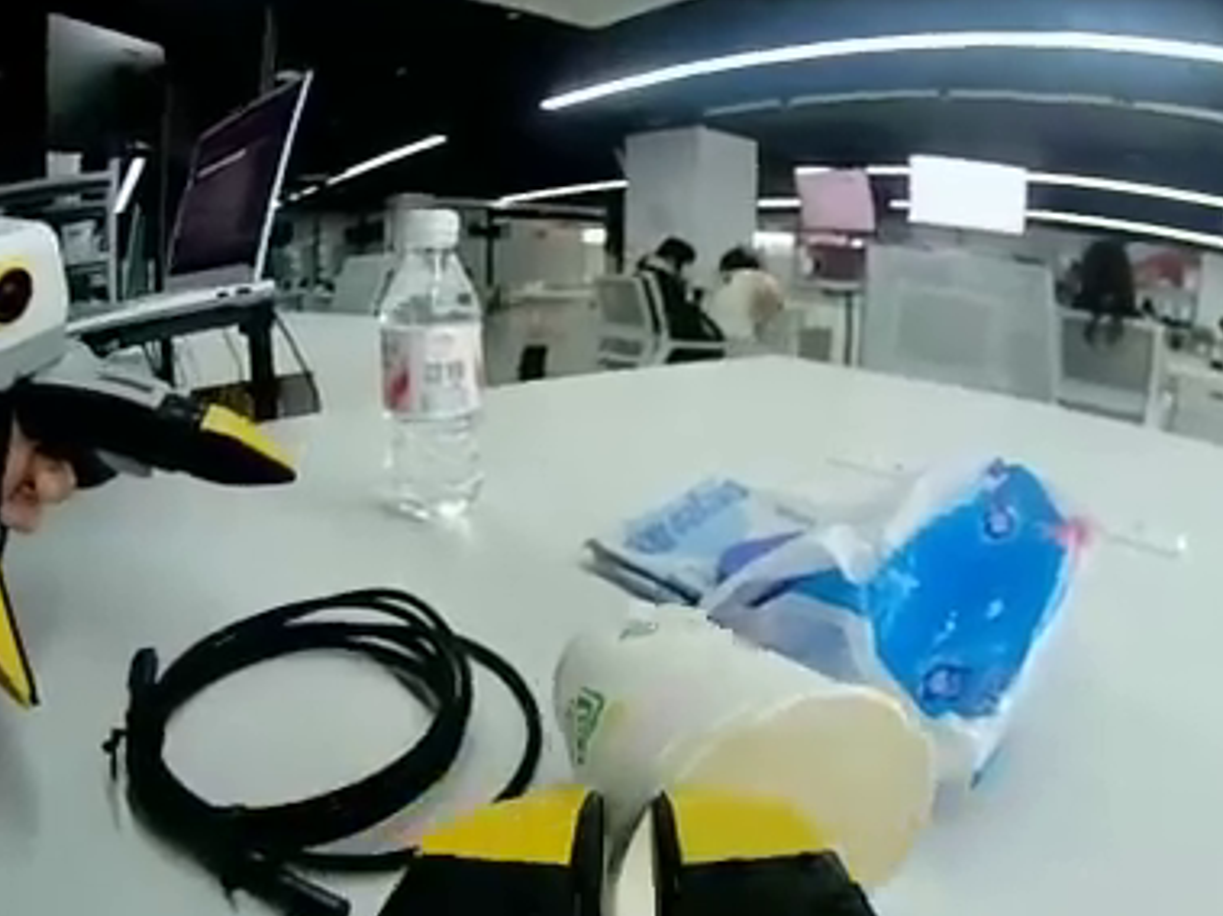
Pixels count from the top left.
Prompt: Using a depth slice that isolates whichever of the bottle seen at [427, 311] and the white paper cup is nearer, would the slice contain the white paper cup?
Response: Yes

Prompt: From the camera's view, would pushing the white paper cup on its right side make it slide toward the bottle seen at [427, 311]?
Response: Yes

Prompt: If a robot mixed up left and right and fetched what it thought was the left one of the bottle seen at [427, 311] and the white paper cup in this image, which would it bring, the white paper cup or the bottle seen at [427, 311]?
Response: The white paper cup

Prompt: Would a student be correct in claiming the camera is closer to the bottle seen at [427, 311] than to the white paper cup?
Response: No

